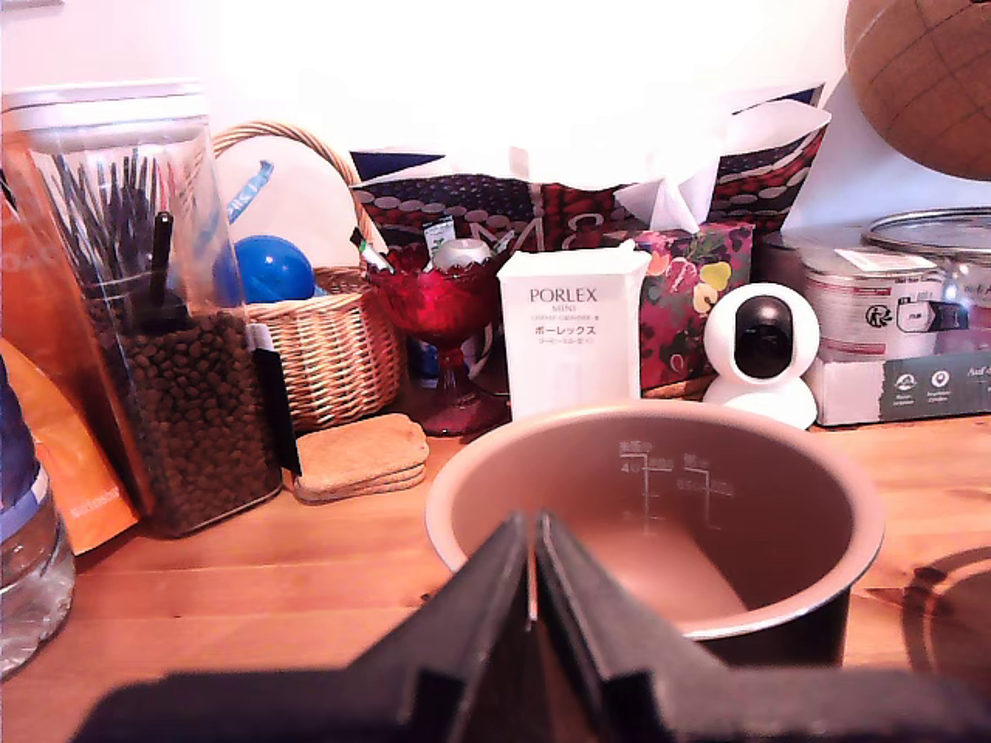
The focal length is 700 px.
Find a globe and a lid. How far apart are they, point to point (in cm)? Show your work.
Globe: at (917, 53), depth ≈ 49.8 cm
Lid: at (50, 107), depth ≈ 35.3 cm
Offset across the image ≈ 53.0 cm
Depth offset = 49.8 − 35.3 = 14.5 cm
Total distance = √(offset across the image² + depth offset²) = √(53.0² + 14.5²) = 54.9 cm
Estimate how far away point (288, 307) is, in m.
0.524
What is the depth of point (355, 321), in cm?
55.7
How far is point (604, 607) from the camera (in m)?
0.092
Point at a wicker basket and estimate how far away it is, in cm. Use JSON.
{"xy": [338, 347], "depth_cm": 55.3}
